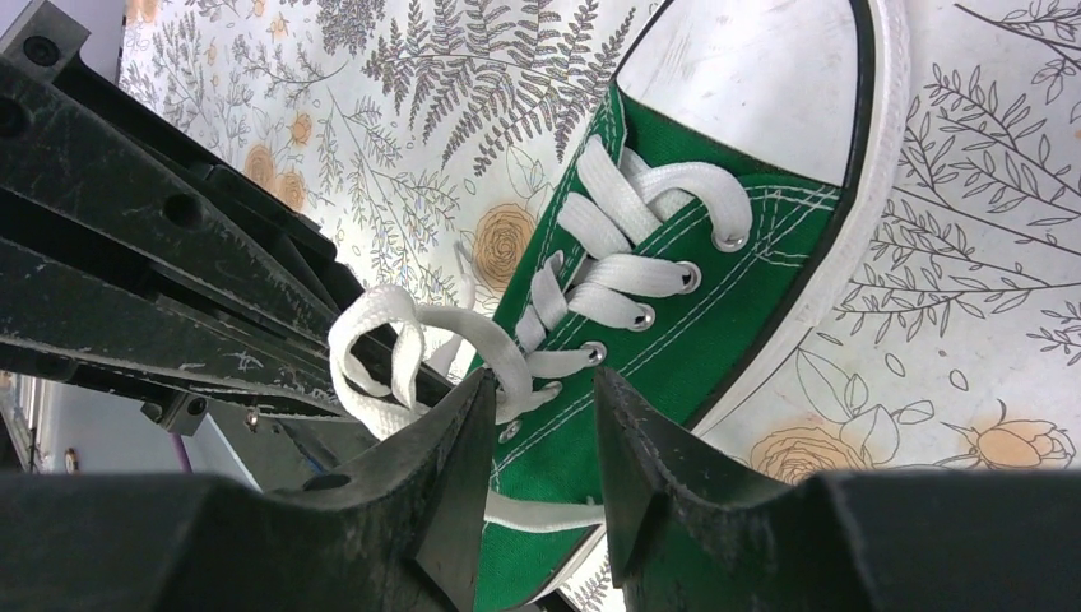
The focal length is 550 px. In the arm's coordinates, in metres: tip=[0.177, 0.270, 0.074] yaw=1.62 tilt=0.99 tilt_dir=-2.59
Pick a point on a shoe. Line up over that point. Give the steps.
Shoe: pixel (710, 219)
Going straight down, the gripper lands at: (567, 373)
Offset right in the picture ≈ 0.036 m
Offset up in the picture ≈ 0.042 m
Picture right, in the arm's axes = (cos(yaw), sin(yaw)) = (cos(1.62), sin(1.62)) = (-0.049, 0.999)
Picture up, in the arm's axes = (-sin(yaw), cos(yaw)) = (-0.999, -0.049)
Move = offset right * picture right + offset up * picture up = 0.036 * (-0.049, 0.999) + 0.042 * (-0.999, -0.049) = (-0.044, 0.034) m
Goal = tip + move = (0.177, 0.270) + (-0.044, 0.034) = (0.133, 0.304) m
Length of the move = sqrt((-0.044)^2 + 0.034^2) = 0.056 m
Lined up before moving (within 0.02 m)? 0.056 >= 0.02, so no
